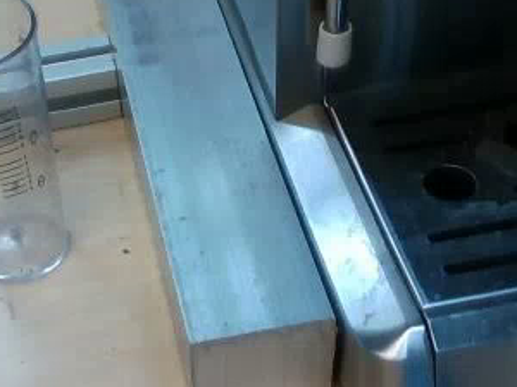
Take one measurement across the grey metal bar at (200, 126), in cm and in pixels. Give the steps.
Real span ≈ 5.0 cm
Opposite edges: (137, 141), (257, 113)
Span in pixels = √((257 - 137)² + (141 - 113)²) = 123 px
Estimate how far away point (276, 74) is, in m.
0.41
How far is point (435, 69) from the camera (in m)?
0.42
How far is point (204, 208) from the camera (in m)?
0.39
